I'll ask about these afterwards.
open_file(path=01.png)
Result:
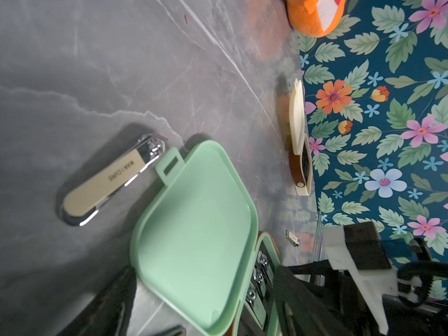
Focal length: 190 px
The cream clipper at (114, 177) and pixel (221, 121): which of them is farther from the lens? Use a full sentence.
Of the cream clipper at (114, 177) and pixel (221, 121), the one farther from the camera is pixel (221, 121).
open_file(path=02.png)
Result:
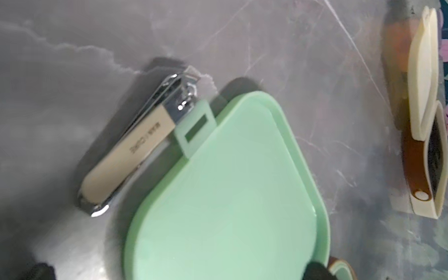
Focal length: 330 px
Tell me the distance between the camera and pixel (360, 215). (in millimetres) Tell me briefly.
Along the camera's viewing axis, pixel (360, 215) is 287 millimetres out.
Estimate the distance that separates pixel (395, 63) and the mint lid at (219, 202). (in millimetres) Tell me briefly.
Pixel (395, 63) and the mint lid at (219, 202) are 288 millimetres apart.
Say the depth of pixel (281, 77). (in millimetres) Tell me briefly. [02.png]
The photo places pixel (281, 77) at a depth of 188 millimetres.
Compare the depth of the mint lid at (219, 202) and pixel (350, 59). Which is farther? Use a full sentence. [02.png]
Seen from the camera, of the mint lid at (219, 202) and pixel (350, 59) the further one is pixel (350, 59).
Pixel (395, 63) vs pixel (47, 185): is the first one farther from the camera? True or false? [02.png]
True
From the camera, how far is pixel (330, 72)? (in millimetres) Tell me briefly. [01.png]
The range from the camera to pixel (330, 72) is 570 millimetres.
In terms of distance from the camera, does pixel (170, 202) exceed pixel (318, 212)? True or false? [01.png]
False
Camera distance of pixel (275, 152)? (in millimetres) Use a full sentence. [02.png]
Relative to the camera, pixel (275, 152) sits at a depth of 183 millimetres.
